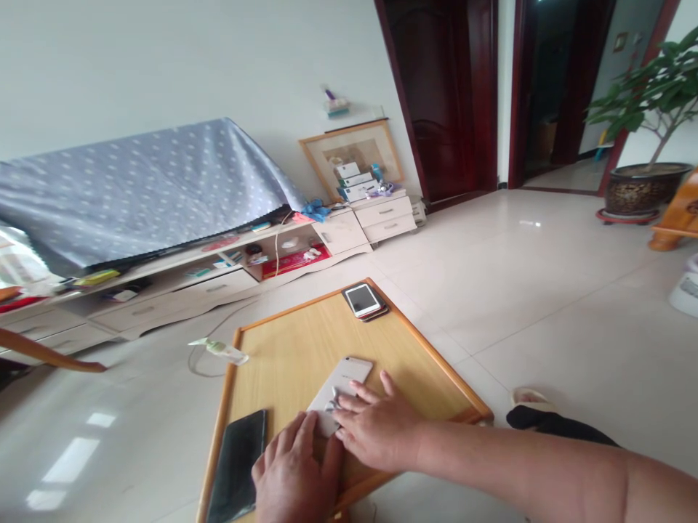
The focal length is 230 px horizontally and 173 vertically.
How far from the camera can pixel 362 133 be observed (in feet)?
6.14

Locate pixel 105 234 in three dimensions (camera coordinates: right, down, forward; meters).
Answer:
(-1.628, -0.238, 2.015)

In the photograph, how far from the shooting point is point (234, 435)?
44.9 cm

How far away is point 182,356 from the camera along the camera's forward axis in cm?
164.1

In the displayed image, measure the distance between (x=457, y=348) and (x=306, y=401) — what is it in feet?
2.14

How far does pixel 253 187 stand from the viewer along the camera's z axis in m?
1.72

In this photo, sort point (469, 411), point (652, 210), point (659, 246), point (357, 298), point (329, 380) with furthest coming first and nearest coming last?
1. point (652, 210)
2. point (659, 246)
3. point (357, 298)
4. point (329, 380)
5. point (469, 411)

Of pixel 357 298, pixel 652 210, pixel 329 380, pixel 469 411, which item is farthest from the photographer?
pixel 652 210

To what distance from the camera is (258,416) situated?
1.515 feet

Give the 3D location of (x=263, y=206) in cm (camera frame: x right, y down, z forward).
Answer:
(-55.8, -49.6, 177.6)

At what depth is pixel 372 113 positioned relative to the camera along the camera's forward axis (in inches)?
72.93

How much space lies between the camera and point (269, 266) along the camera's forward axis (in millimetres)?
2108

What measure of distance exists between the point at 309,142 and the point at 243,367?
191.6 centimetres

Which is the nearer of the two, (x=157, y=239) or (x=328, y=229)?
(x=328, y=229)

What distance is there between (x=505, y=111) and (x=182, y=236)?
2982 millimetres

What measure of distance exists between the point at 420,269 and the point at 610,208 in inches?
51.86

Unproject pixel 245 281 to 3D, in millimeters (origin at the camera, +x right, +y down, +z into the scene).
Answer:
(-721, 200, 1883)

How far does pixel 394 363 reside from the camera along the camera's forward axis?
17.14 inches

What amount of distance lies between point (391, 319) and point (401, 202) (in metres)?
1.49

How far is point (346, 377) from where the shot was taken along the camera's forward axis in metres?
0.45

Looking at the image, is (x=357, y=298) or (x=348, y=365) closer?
(x=348, y=365)

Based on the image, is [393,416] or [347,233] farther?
[347,233]

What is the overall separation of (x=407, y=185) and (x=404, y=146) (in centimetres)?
39.7
